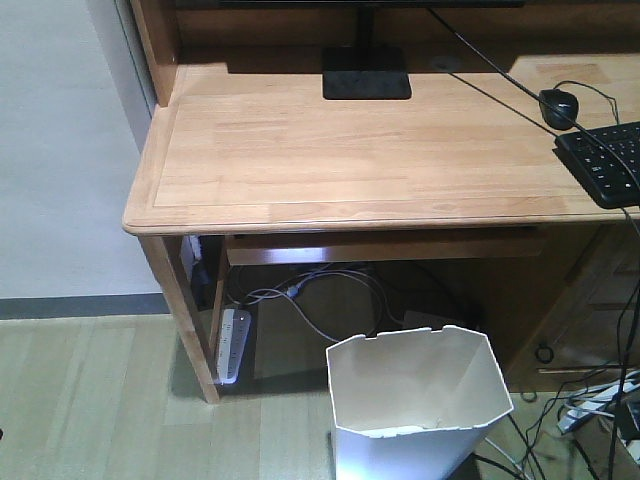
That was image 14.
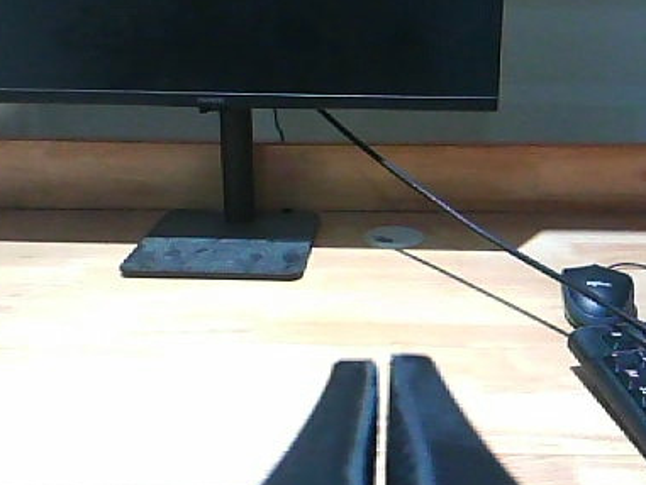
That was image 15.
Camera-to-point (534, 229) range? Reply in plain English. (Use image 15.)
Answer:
Point (534, 229) sits 91.4 centimetres from the camera.
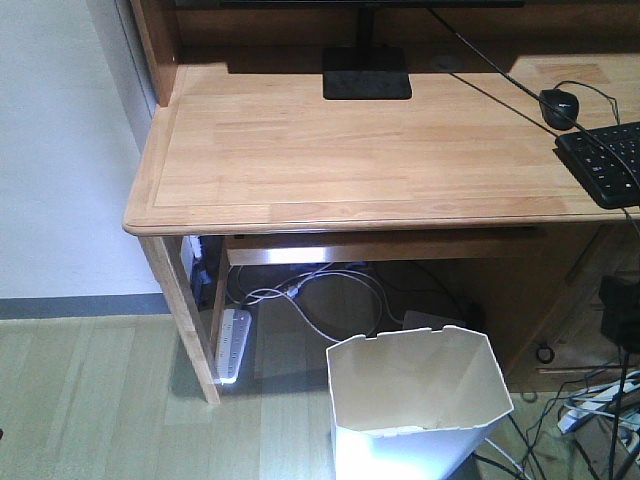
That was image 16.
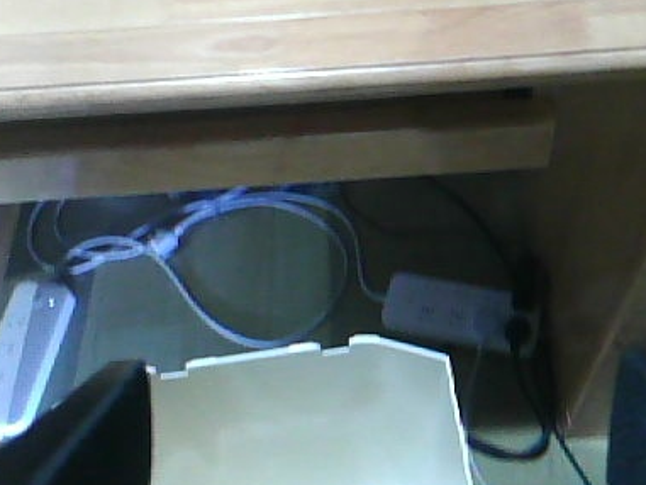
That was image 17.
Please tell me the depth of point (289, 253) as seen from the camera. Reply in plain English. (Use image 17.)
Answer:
Point (289, 253) is at a depth of 129.8 centimetres.
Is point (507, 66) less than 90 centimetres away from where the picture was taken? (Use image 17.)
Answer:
yes
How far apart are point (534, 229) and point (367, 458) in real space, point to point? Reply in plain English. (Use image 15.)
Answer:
Point (367, 458) lies at a distance from point (534, 229) of about 85.8 centimetres.
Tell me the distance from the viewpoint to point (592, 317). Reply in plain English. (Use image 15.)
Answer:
The distance between the camera and point (592, 317) comes out to 68.4 centimetres.
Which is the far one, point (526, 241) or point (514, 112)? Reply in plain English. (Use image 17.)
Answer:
Between point (526, 241) and point (514, 112), the more distant from the lens is point (526, 241).
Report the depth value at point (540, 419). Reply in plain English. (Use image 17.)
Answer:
The camera is separated from point (540, 419) by 110.9 centimetres.
